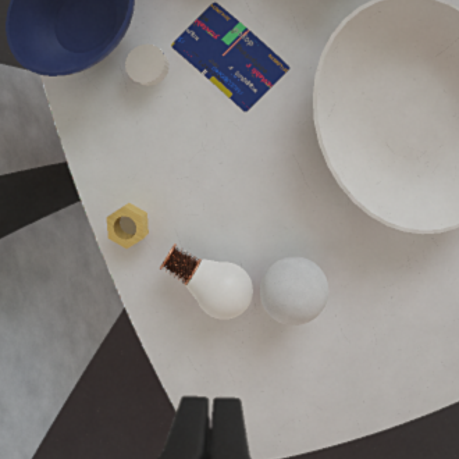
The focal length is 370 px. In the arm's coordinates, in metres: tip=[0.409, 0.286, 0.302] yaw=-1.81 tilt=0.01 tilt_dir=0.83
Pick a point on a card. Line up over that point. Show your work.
Card: at (230, 56)
Spot straight below the gripper: (231, 233)
Offset right in the image ≈ -0.004 m
Offset up in the image ≈ 0.148 m
Image right, in the arm's axes = (cos(yaw), sin(yaw)) = (cos(-1.81), sin(-1.81)) = (-0.237, -0.972)
Image up, in the arm's axes = (-sin(yaw), cos(yaw)) = (0.972, -0.237)
Move = offset right × image right + offset up × image up = -0.004 × (-0.237, -0.972) + 0.148 × (0.972, -0.237) = (0.145, -0.031) m
New position = tip + move = (0.409, 0.286) + (0.145, -0.031) = (0.554, 0.255) m
Length of the move = √(0.145² + (-0.031)²) = 0.148 m
Already lined up (within 0.02 m)? 0.148 ≥ 0.02, so no
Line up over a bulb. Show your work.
Bulb: at (212, 283)
Spot straight below the gripper: (231, 233)
Offset right in the image ≈ -0.013 m
Offset up in the image ≈ -0.030 m
Image right, in the arm's axes = (cos(yaw), sin(yaw)) = (cos(-1.81), sin(-1.81)) = (-0.237, -0.972)
Image up, in the arm's axes = (-sin(yaw), cos(yaw)) = (0.972, -0.237)
Move = offset right × image right + offset up × image up = -0.013 × (-0.237, -0.972) + (-0.030) × (0.972, -0.237) = (-0.026, 0.020) m
New position = tip + move = (0.409, 0.286) + (-0.026, 0.020) = (0.383, 0.306) m
Length of the move = √((-0.026)² + 0.020²) = 0.033 m
Already lined up (within 0.02 m)? 0.033 ≥ 0.02, so no
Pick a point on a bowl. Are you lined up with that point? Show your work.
Bowl: at (417, 113)
Spot straight below the gripper: (231, 233)
Offset right in the image ≈ 0.158 m
Offset up in the image ≈ 0.114 m
Image right, in the arm's axes = (cos(yaw), sin(yaw)) = (cos(-1.81), sin(-1.81)) = (-0.237, -0.972)
Image up, in the arm's axes = (-sin(yaw), cos(yaw)) = (0.972, -0.237)
Move = offset right × image right + offset up × image up = 0.158 × (-0.237, -0.972) + 0.114 × (0.972, -0.237) = (0.073, -0.181) m
New position = tip + move = (0.409, 0.286) + (0.073, -0.181) = (0.482, 0.105) m
Length of the move = √(0.073² + (-0.181)²) = 0.195 m
Lined up (within 0.02 m)? 0.195 ≥ 0.02, so no
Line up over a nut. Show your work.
Nut: at (118, 231)
Spot straight below the gripper: (231, 233)
Offset right in the image ≈ -0.097 m
Offset up in the image ≈ 0.001 m
Image right, in the arm's axes = (cos(yaw), sin(yaw)) = (cos(-1.81), sin(-1.81)) = (-0.237, -0.972)
Image up, in the arm's axes = (-sin(yaw), cos(yaw)) = (0.972, -0.237)
Move = offset right × image right + offset up × image up = -0.097 × (-0.237, -0.972) + 0.001 × (0.972, -0.237) = (0.024, 0.094) m
New position = tip + move = (0.409, 0.286) + (0.024, 0.094) = (0.433, 0.380) m
Length of the move = √(0.024² + 0.094²) = 0.097 m
Already lined up (within 0.02 m)? 0.097 ≥ 0.02, so no
